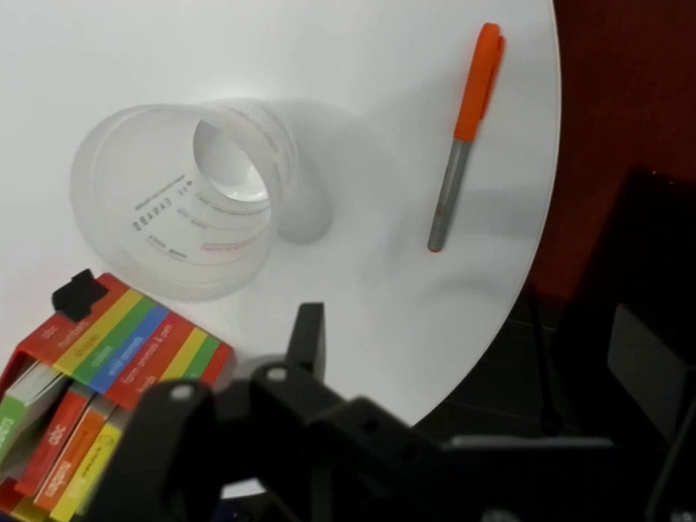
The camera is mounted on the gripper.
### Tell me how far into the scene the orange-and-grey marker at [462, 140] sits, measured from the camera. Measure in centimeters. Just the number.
31.7

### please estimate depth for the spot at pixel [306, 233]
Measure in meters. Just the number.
0.363

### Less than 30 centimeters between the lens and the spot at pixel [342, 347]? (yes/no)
no

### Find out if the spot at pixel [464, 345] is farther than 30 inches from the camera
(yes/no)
no

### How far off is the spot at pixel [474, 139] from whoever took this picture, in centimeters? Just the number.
32.4

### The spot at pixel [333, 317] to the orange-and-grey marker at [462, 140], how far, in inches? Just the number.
6.2

